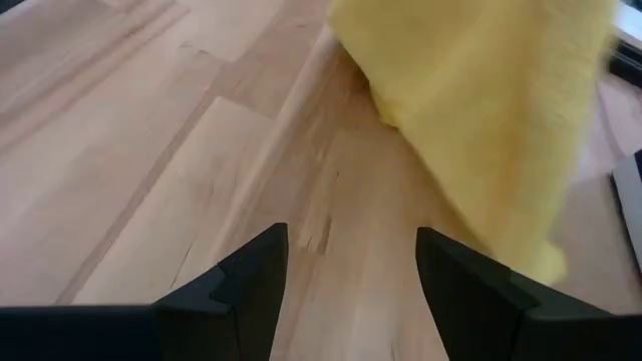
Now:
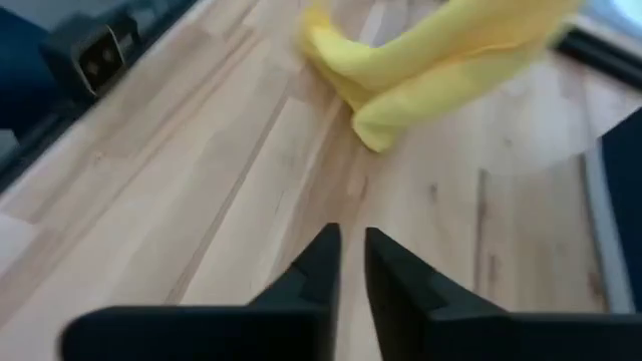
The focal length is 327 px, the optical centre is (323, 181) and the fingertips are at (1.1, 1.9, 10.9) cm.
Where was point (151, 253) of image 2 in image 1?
out of view
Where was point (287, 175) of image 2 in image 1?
[201, 216]
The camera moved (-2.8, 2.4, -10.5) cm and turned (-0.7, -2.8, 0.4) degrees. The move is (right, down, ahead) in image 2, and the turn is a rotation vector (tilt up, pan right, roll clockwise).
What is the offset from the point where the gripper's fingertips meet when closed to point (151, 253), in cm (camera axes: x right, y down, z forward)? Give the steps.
In image 1: out of view, so can't triangulate
Depth by eye ~ 23.1 cm
Right of the camera ~ -12.3 cm
Down from the camera ~ 5.1 cm
Offset = (right, down, depth) - fingertips = (-12.3, 5.1, 23.1) - (1.1, 1.9, 10.9) = (-13.4, 3.2, 12.2) cm
Between the fingers? no
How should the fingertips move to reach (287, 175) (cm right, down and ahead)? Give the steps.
In image 1: (201, 216)
Lens distortion: small
Corrected for the turn = (201, 216) rotated by (0.7, 2.8, -0.4) degrees = (219, 212)
Shift in x = 219 - 287 = -68 px
Pixels from centre = 219 - 323 = -104 px
Depth = (focal length * move right - pixels from centre * move ahead) / shift = (327 * (-2.8) - (-104) * (-10.5)) / (-68) = (-915.6 - 1092) / (-68) = -2007.6 / (-68) = 29.5 cm
Right of the camera = (x - centre x) * depth / focal length = (287 - 323) * 29.5 / 327 = -3.2 cm
Down from the camera = (y - centre y) * depth / focal length = (175 - 181) * 29.5 / 327 = -0.5 cm
Offset = (right, down, depth) - fingertips = (-3.2, -0.5, 29.5) - (1.1, 1.9, 10.9) = (-4.3, -2.4, 18.6) cm
Between the fingers? no
